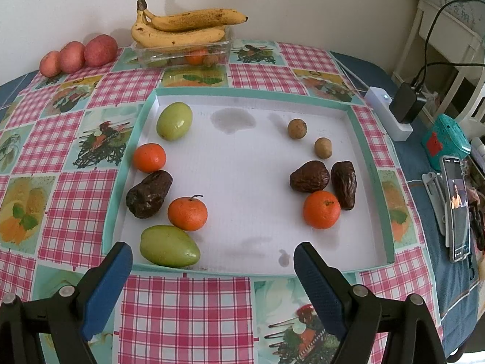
Q: To approach the green fruit seen at <164, 245> from the side facing the small round brown fruit seen at <296, 128>, do I come in from the right or left, in the camera view? Format: JSON
A: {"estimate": "right"}
Q: If the small round brown fruit seen at <296, 128> shifted slightly left in the frame, would the horizontal distance between the small round brown fruit seen at <296, 128> and the green fruit seen at <164, 245> shrink? Format: JSON
A: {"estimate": "yes"}
